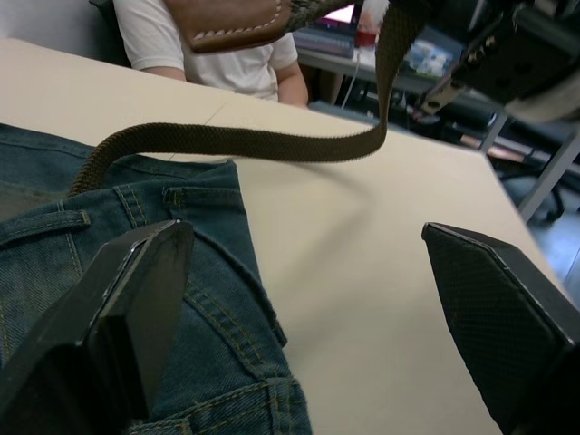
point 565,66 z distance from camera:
14 centimetres
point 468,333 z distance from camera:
8 centimetres
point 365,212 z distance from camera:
39 centimetres
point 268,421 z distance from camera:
17 centimetres
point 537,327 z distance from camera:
6 centimetres
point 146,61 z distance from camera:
79 centimetres
